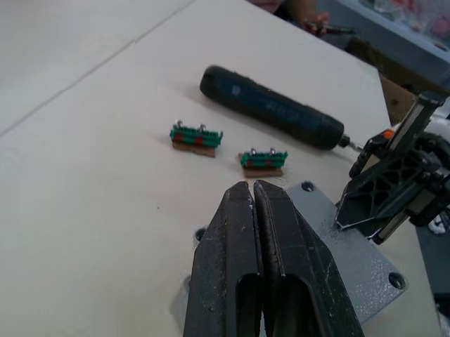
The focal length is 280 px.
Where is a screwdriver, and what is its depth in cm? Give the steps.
Position in the image: (233, 90)
Endpoints: (276, 126), (289, 98)
Apparent size = sqrt((289 - 276)^2 + (126 - 98)^2) = 31 px
True size: about 3.4 cm
Depth = focal length * true size / apparent size = 280 * 3.4 / 31 = 30.7 cm
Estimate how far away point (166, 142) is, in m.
0.257
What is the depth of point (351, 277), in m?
0.140
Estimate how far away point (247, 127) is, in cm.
31.2
